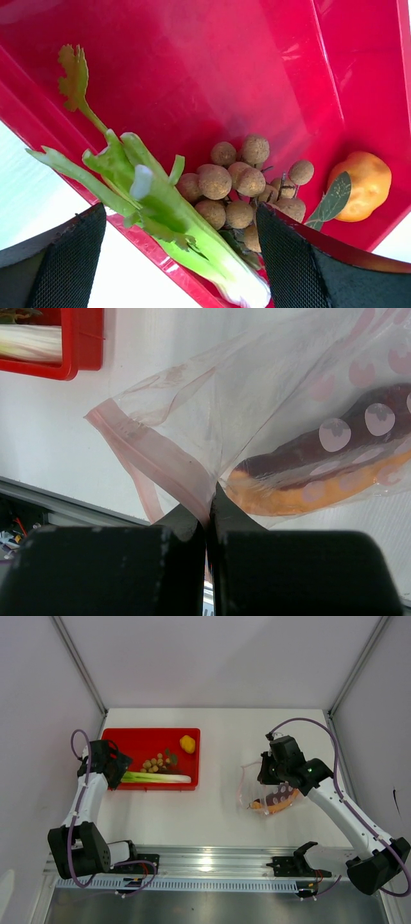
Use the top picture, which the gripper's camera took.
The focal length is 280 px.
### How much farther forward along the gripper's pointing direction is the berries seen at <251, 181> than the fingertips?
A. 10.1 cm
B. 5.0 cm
B

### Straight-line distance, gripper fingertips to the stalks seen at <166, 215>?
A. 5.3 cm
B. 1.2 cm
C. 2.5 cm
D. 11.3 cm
B

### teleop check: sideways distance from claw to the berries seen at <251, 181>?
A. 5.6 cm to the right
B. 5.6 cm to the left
A

